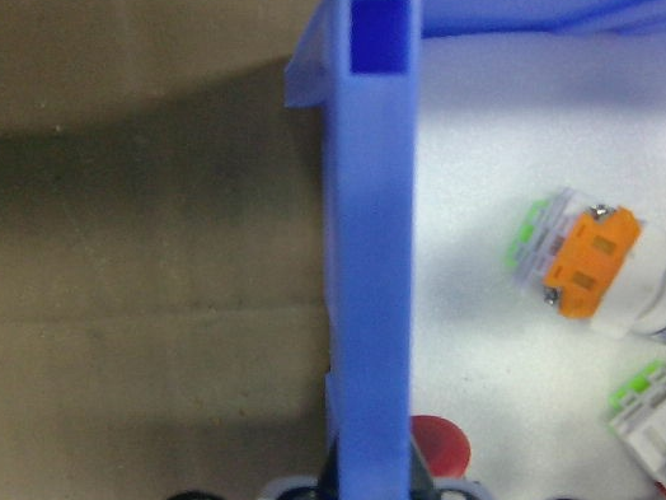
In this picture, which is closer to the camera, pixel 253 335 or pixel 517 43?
pixel 517 43

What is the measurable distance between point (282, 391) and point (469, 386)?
3.17 inches

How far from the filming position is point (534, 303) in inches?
9.66

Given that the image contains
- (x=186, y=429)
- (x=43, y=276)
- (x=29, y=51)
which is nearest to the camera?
(x=29, y=51)

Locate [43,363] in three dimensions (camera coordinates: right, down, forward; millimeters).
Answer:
(-118, 46, 236)

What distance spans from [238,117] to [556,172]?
124mm

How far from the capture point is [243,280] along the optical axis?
0.781ft

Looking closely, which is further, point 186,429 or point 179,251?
point 186,429

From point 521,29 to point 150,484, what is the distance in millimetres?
240

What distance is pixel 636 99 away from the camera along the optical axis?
229 mm

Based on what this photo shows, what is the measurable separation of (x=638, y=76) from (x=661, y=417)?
0.134 m

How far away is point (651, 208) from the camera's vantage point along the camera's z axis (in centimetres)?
24.1

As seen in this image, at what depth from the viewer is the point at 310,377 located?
255 mm

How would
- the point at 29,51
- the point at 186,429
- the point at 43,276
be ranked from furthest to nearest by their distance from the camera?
1. the point at 186,429
2. the point at 43,276
3. the point at 29,51

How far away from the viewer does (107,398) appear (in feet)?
0.801

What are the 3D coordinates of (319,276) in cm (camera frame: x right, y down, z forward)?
(-0.6, 1.1, 24.2)

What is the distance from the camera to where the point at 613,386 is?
260mm

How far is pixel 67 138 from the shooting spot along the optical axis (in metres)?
0.213

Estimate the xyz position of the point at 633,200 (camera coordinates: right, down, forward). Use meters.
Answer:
(0.120, -0.020, 0.239)

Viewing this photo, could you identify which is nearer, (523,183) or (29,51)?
(29,51)

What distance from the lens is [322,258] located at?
240mm

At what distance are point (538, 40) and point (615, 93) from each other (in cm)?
3.8

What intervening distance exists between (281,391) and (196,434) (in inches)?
1.66
